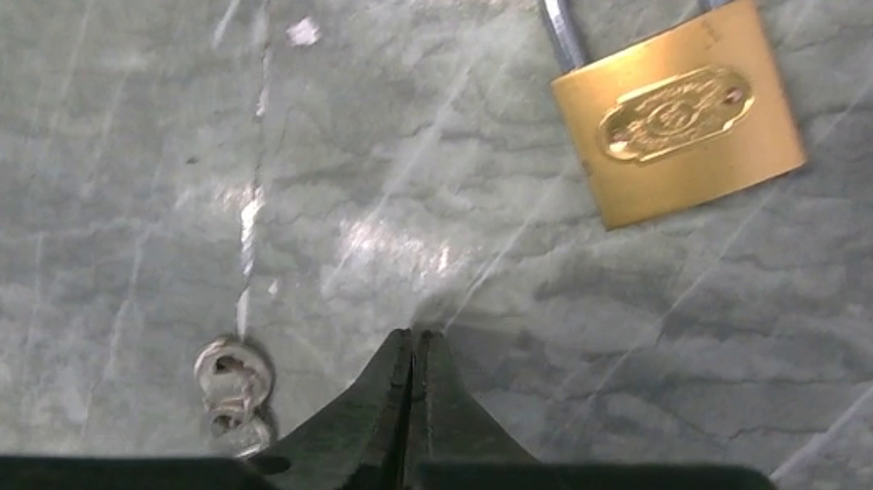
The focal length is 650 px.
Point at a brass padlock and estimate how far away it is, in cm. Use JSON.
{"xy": [678, 119], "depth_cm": 11.4}
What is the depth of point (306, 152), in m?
0.150
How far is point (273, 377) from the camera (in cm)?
17.0
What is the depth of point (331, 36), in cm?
14.1
